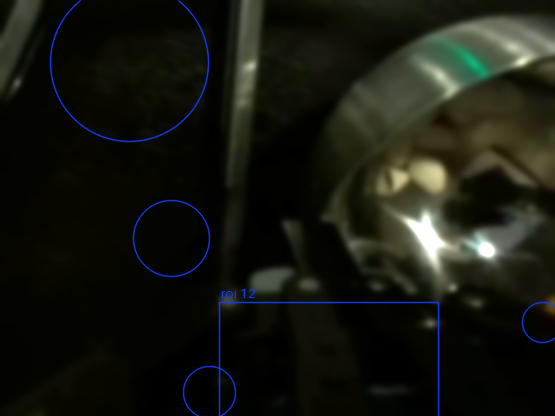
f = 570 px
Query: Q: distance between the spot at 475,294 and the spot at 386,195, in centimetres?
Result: 9.8 centimeters or so.
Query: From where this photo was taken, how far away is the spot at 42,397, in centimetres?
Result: I'd say 8.8 centimeters.
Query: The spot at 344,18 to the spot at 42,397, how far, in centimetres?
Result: They're about 19.4 centimeters apart.
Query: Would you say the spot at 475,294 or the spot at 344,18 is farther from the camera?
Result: The spot at 344,18 is farther.
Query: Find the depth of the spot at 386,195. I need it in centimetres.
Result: Estimated at 22.3 centimeters.
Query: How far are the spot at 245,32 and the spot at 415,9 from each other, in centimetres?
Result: About 7.0 centimeters.
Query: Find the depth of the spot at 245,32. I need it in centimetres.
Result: Roughly 22.8 centimeters from the viewpoint.
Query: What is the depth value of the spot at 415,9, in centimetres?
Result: Close to 24.2 centimeters.
